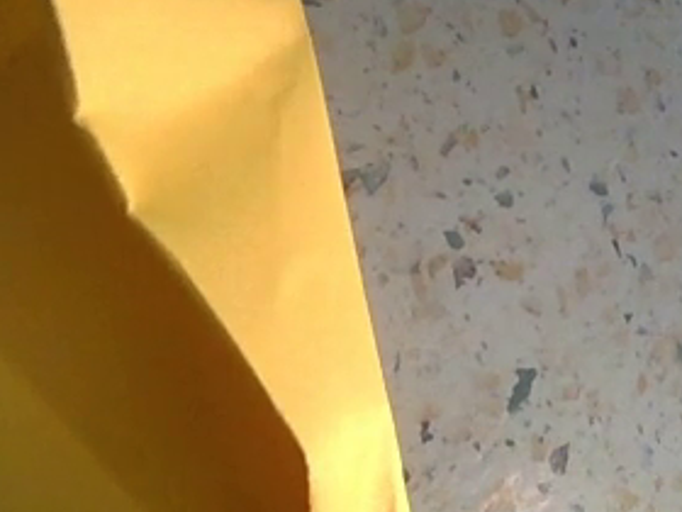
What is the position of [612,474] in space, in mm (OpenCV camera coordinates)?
(31, 25, 106)

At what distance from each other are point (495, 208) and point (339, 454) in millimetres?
35

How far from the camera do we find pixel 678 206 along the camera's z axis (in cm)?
11.8

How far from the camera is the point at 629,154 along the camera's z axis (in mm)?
116

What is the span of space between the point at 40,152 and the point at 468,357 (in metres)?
0.046

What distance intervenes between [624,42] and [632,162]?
0.053ft

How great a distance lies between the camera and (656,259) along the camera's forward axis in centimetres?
11.5

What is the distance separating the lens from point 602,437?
4.18 inches

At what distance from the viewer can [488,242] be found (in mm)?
105

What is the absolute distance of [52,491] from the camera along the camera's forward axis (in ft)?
0.259

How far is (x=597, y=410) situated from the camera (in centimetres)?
10.7

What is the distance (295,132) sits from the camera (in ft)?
0.311

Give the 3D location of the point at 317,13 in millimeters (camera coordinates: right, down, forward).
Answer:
(-2, -25, 101)

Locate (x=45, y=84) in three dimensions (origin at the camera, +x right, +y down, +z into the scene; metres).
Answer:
(-0.024, -0.014, 0.085)

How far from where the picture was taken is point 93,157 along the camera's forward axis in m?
0.083

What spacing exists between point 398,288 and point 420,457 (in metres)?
0.017

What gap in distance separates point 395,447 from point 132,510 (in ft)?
0.087

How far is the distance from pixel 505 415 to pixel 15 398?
49 millimetres
